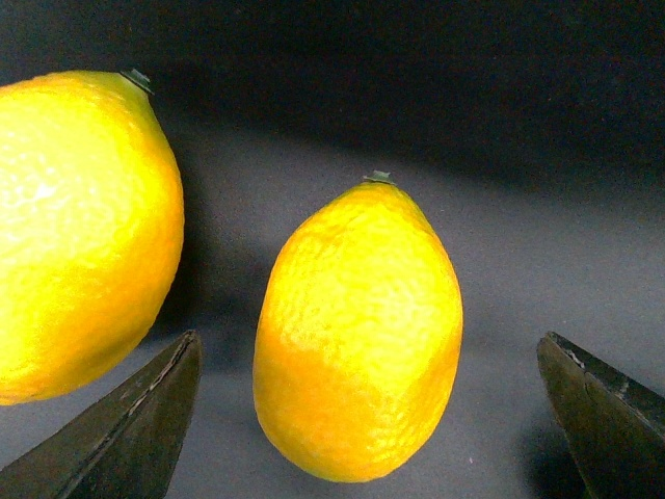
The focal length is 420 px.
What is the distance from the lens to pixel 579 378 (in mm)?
85

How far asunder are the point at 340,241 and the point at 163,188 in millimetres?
48

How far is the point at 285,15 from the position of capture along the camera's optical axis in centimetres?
14.6

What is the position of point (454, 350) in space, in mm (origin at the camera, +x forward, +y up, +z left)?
(105, -25, -31)

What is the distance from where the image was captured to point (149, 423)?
2.99 inches

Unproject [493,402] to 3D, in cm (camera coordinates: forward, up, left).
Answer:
(14.8, -5.4, -5.8)

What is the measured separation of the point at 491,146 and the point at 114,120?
120 millimetres

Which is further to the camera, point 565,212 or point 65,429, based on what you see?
point 565,212

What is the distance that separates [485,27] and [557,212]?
72 millimetres

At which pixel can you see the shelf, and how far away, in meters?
(540,239), 0.149 meters

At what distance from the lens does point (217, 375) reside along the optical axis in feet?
0.479

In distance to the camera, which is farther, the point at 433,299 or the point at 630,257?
the point at 630,257

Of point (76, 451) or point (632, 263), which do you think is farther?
point (632, 263)

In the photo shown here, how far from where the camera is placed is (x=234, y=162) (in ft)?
0.478

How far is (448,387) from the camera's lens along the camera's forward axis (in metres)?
0.107

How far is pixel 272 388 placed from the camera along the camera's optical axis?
3.93 inches

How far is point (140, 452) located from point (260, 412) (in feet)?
0.119

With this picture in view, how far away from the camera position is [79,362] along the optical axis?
9.8cm

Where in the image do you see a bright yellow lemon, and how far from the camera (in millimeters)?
(358, 333), 92 millimeters
